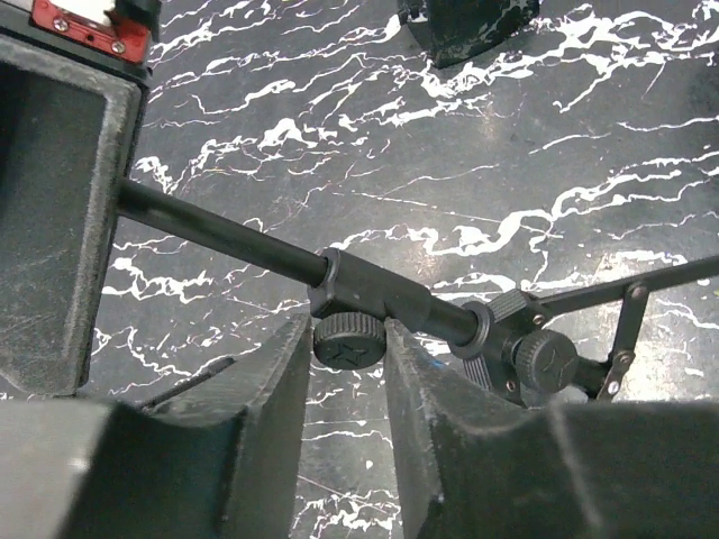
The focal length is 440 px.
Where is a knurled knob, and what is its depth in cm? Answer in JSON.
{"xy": [349, 340], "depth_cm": 13.0}
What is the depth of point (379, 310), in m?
0.144
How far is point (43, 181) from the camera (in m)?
0.088
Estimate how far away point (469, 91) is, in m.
0.350
